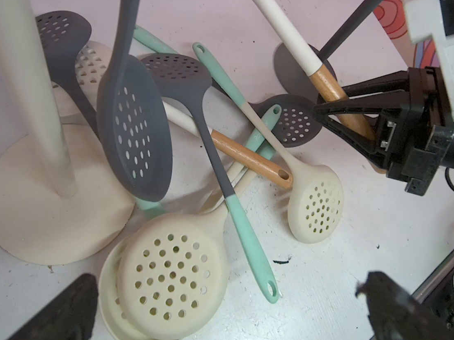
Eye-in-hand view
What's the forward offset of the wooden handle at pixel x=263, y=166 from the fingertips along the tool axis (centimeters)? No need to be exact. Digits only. 23
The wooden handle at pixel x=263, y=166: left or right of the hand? right
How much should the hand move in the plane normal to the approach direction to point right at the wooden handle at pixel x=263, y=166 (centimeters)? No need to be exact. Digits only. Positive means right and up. [4, -10]
